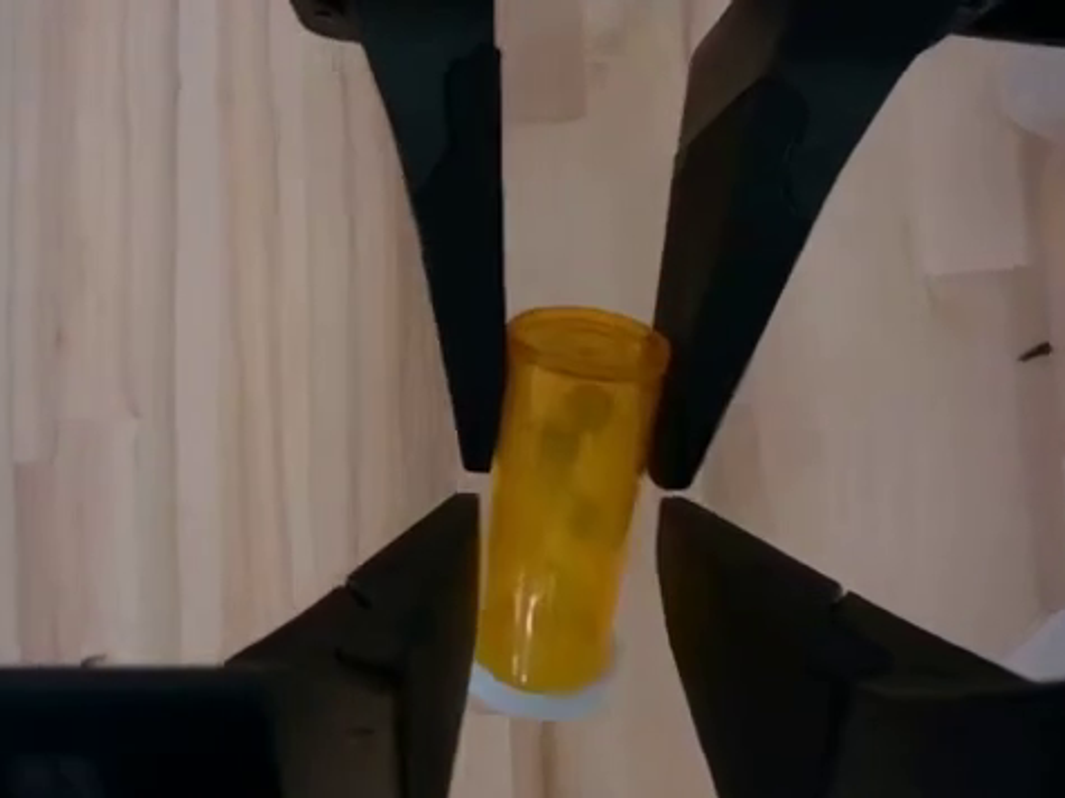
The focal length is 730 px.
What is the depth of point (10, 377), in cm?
36.7
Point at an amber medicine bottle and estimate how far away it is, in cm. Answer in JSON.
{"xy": [575, 449], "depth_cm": 9.7}
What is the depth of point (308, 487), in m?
0.340
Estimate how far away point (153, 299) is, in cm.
35.9
